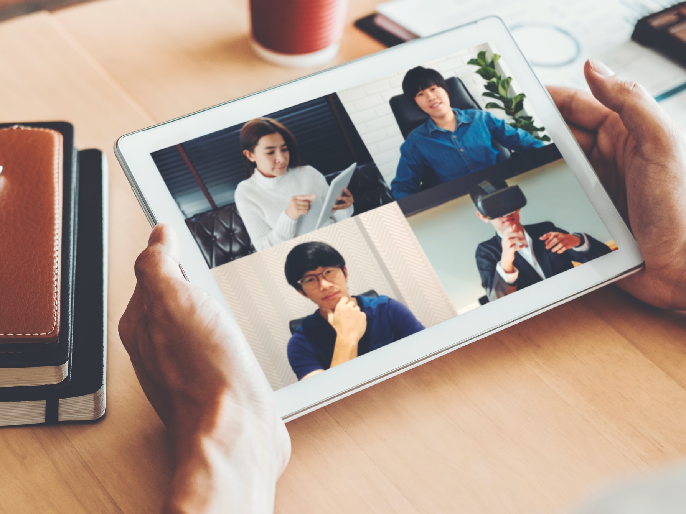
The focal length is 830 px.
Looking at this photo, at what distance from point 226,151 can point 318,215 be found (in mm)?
85

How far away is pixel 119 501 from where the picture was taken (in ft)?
1.79

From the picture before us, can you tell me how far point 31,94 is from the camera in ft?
2.67

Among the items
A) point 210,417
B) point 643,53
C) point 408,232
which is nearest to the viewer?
point 210,417

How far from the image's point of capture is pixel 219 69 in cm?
87

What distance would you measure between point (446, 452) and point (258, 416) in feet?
0.45

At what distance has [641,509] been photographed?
268mm

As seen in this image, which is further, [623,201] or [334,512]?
[623,201]

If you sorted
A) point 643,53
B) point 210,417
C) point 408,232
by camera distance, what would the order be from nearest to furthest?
point 210,417
point 408,232
point 643,53

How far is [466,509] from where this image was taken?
1.83 feet

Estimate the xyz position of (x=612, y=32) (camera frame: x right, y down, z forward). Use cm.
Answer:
(30, -25, 92)

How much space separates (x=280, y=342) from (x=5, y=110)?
1.35 ft

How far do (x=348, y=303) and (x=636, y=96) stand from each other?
31 centimetres

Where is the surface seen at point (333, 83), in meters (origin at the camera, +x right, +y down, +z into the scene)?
(-0.01, -0.14, 0.66)

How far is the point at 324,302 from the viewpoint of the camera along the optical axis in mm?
592

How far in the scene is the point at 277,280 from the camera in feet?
1.94

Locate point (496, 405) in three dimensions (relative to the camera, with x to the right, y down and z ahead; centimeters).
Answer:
(11, 11, 62)

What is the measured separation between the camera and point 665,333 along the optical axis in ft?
2.24

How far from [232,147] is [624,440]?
14.0 inches

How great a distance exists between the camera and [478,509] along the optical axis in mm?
560

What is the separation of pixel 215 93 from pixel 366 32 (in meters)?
0.20

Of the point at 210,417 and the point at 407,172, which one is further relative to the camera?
the point at 407,172
